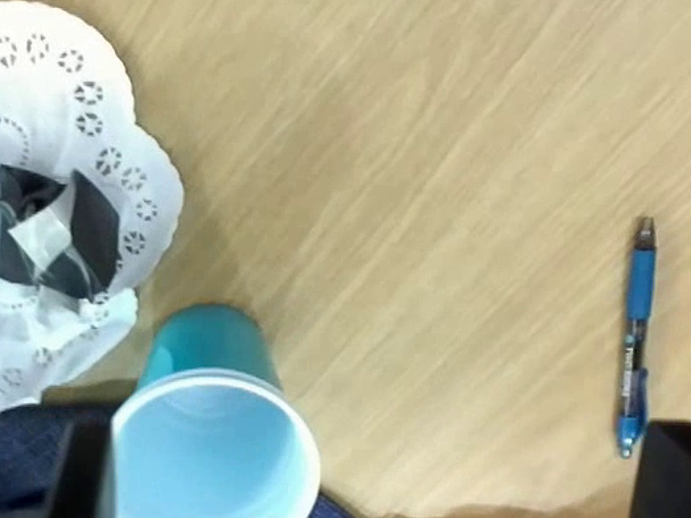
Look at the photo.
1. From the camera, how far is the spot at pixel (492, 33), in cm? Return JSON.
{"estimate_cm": 48.4}
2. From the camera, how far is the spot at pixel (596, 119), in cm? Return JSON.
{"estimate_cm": 50.4}
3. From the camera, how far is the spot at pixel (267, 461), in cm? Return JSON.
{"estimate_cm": 45.0}
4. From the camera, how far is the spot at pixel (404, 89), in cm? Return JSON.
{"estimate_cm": 48.7}
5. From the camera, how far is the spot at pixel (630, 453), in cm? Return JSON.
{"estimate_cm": 56.3}
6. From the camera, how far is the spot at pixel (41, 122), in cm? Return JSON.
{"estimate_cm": 46.6}
